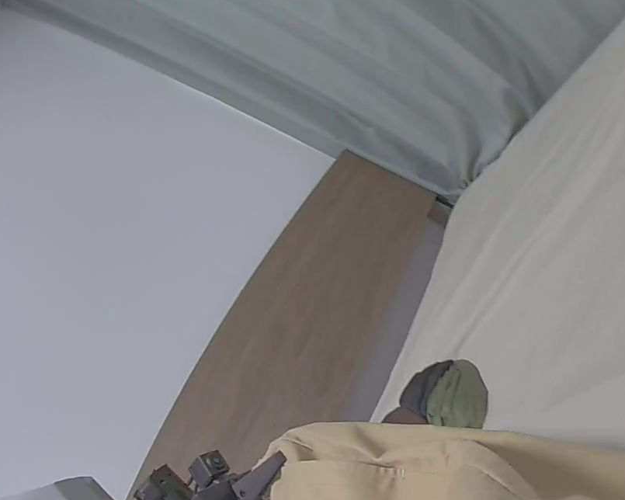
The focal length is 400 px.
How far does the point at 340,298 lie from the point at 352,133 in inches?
24.90

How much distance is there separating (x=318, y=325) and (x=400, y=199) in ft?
1.89

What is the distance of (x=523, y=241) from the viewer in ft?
2.05

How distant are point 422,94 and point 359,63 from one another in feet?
0.75

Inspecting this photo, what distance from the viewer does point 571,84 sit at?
0.86m

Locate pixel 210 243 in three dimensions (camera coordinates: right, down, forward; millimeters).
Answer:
(-330, -24, 1352)

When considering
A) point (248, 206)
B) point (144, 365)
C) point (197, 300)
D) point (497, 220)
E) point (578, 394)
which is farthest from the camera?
point (248, 206)

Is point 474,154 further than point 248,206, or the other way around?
point 248,206

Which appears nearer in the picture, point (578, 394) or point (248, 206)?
point (578, 394)

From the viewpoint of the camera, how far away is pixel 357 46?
4.062 feet

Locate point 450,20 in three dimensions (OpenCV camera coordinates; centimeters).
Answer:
(34.2, -66.2, 103.5)

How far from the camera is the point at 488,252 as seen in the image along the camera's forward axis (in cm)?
78.5

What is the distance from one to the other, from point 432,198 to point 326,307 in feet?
1.98

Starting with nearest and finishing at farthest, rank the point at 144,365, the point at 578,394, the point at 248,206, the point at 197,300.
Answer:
the point at 578,394 → the point at 144,365 → the point at 197,300 → the point at 248,206

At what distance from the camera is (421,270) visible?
1.35 metres

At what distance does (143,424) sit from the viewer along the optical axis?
1.03 m

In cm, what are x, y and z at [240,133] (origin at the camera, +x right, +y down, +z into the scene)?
(-29.0, -44.7, 161.9)

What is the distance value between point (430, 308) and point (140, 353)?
81.0 cm

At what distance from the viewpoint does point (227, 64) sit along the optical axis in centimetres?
151.2

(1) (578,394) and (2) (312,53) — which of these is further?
(2) (312,53)

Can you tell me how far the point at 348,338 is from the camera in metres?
1.15

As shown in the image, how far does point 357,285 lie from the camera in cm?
124.9

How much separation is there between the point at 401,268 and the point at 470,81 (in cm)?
62.5
